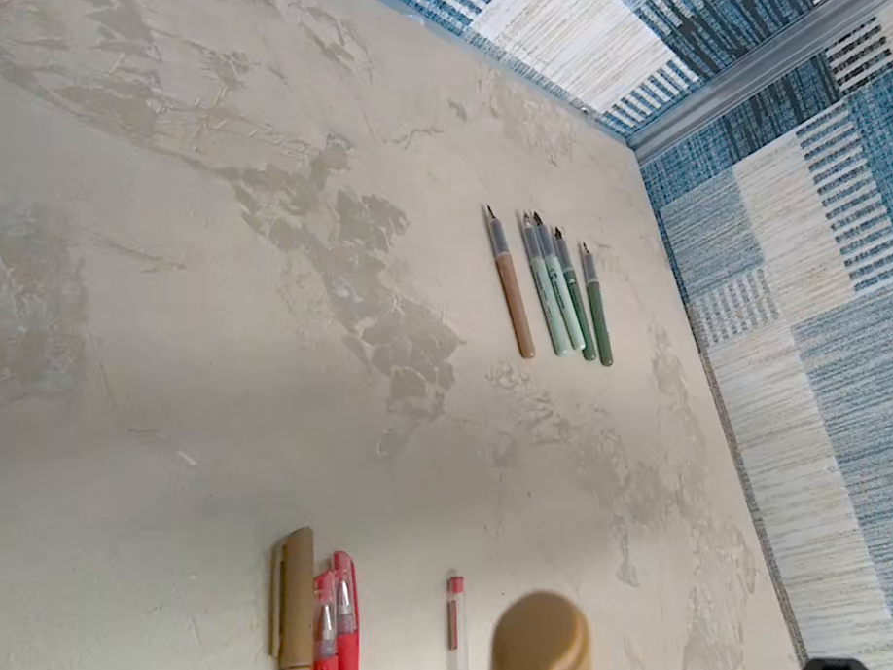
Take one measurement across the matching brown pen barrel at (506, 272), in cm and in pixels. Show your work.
Physical size ~ 12.1 cm
Opposite edges: (490, 207), (528, 357)
Size in the image = sqrt((528 - 490)**2 + (357 - 207)**2) = 155 px
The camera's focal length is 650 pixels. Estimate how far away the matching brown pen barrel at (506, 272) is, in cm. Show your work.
Distance from the camera = focal length * physical size / size in the image = 650 * 12.1 / 155 = 50.7 cm
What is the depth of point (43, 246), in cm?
27.0
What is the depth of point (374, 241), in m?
0.423
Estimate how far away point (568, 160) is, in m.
0.700
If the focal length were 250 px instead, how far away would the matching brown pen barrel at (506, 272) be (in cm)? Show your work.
Distance from the camera = focal length * physical size / size in the image = 250 * 12.1 / 155 = 19.5 cm
